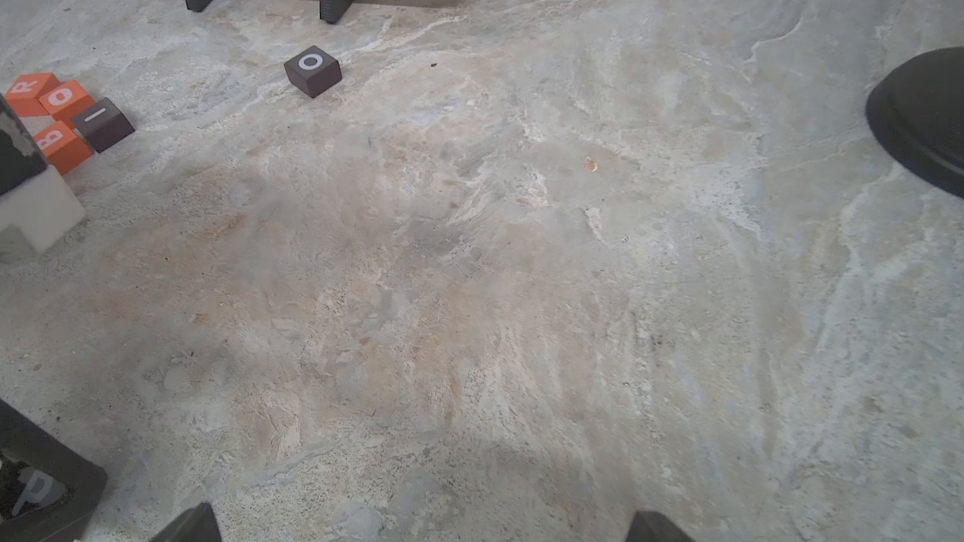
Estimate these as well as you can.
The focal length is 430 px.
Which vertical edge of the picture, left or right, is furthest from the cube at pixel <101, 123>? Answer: Right
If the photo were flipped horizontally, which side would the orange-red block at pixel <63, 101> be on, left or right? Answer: Right
